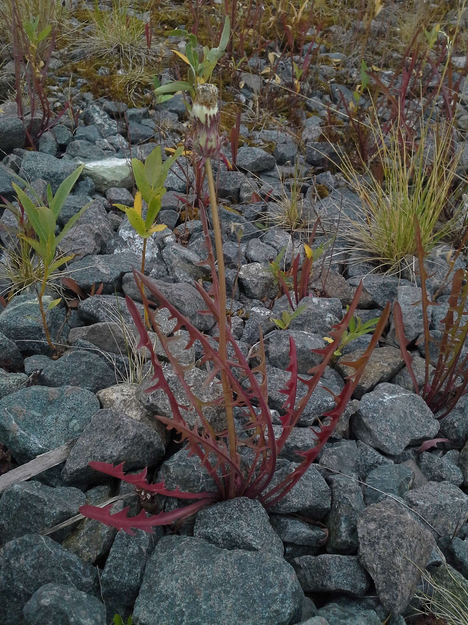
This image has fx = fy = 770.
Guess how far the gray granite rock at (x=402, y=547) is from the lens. 18.6 inches
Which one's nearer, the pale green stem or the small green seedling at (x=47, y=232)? The pale green stem
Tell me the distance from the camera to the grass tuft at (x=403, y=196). 31.4 inches
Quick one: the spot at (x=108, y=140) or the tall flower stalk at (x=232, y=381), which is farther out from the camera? The spot at (x=108, y=140)
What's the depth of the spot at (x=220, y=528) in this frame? 19.3 inches
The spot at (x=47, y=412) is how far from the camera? 21.6 inches
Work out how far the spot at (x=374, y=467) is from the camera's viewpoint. 22.2 inches
